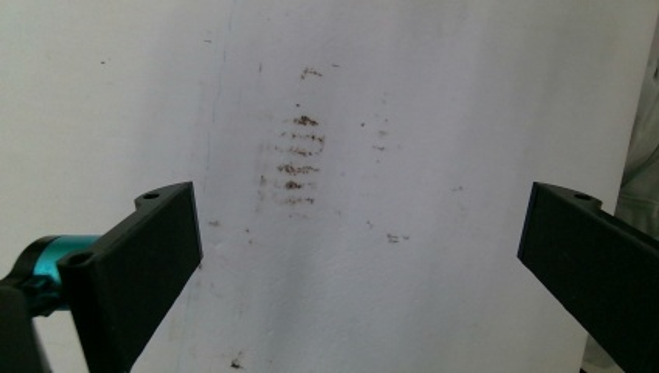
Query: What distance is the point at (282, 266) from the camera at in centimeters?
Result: 23.7 cm
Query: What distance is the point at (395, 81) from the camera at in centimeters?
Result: 23.5 cm
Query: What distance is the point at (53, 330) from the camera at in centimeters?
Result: 23.2 cm
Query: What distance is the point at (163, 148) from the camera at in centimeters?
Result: 22.9 cm
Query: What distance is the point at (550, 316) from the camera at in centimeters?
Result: 25.1 cm
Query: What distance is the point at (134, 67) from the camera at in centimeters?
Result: 22.5 cm
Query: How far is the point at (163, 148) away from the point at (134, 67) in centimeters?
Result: 5.7 cm
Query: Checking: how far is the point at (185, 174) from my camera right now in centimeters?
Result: 23.0 cm
